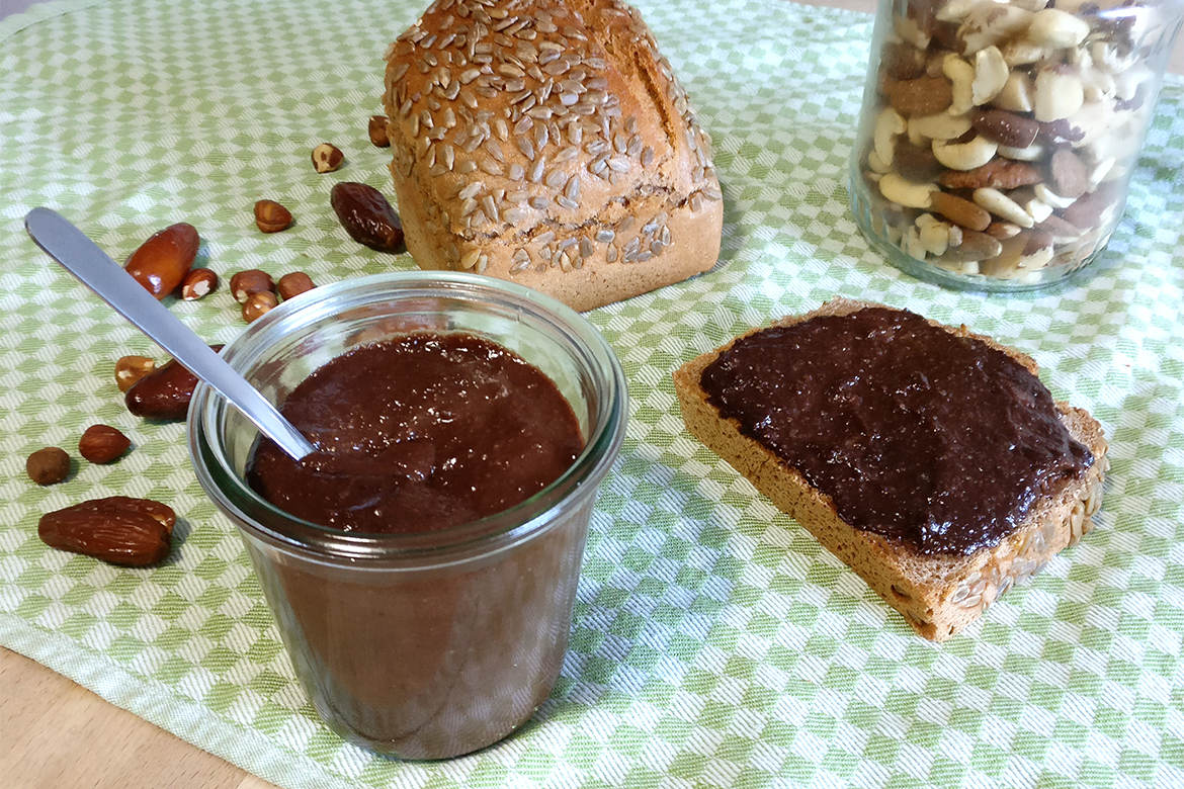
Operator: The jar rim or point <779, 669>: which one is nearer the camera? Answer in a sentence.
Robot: The jar rim is nearer the lens.
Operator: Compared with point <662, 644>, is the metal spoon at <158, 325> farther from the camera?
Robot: No
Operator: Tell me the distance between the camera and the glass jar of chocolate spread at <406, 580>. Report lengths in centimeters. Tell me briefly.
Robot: Looks like 30.1 centimeters.
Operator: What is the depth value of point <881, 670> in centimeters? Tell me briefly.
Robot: Roughly 38.2 centimeters from the viewpoint.
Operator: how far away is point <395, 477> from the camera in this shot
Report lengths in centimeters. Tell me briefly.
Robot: 30.9 centimeters, roughly.
